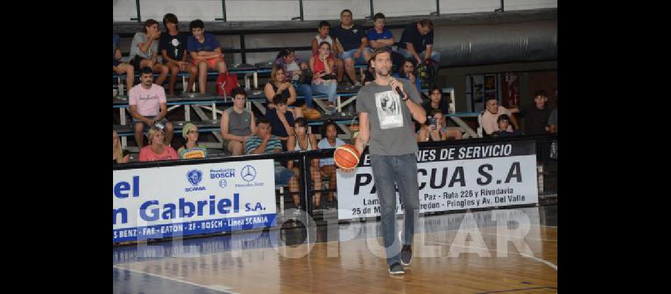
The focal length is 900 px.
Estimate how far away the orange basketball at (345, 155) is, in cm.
990.6
